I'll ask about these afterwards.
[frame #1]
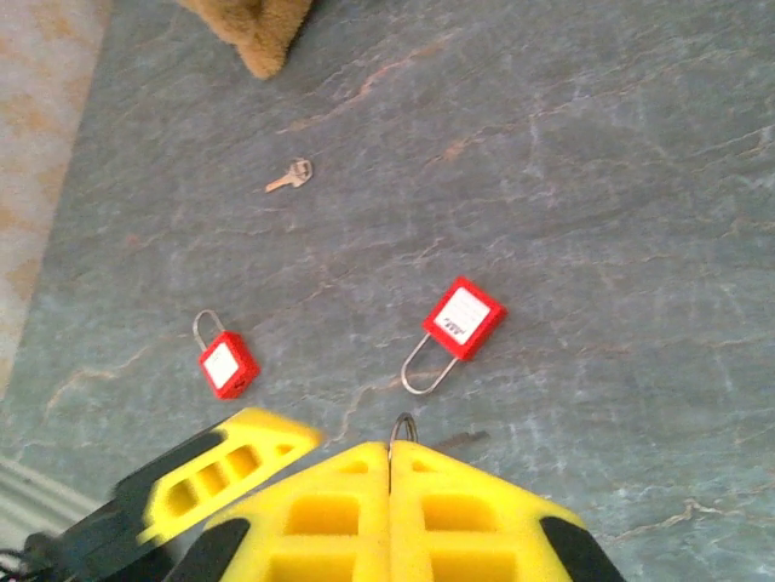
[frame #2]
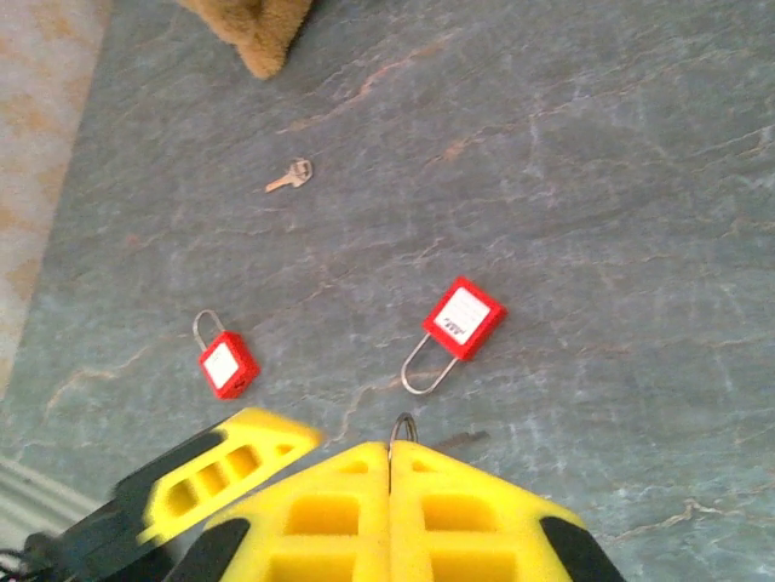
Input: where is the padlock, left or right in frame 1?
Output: left
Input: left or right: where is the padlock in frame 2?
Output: left
